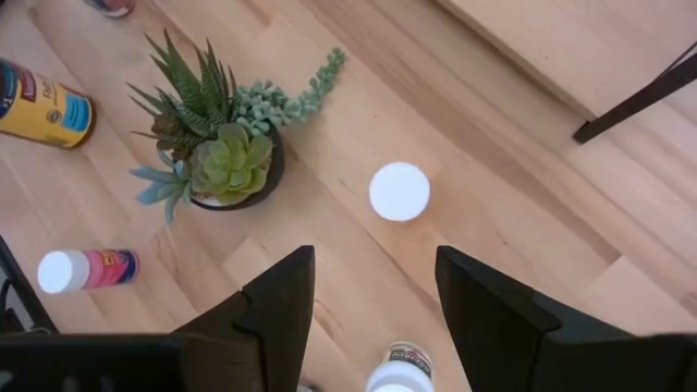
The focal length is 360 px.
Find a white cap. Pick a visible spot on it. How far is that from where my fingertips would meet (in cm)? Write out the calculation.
Where the fingertips would meet: pixel (381, 259), depth: about 10.9 cm
White cap: pixel (63, 266), depth: about 31.1 cm
Forward = object depth - fingertip depth = 31.1 - 10.9 = 20.2 cm
Right of the fingertips: about -26.2 cm
Down from the fingertips: about 4.1 cm
Total distance = sqrt(forward^2 + right^2 + down^2) = sqrt(20.2^2 + (-26.2)^2 + 4.1^2) = 33.3 cm
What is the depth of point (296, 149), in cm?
35.9
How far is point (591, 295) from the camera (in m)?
0.288
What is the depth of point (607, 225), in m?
0.292
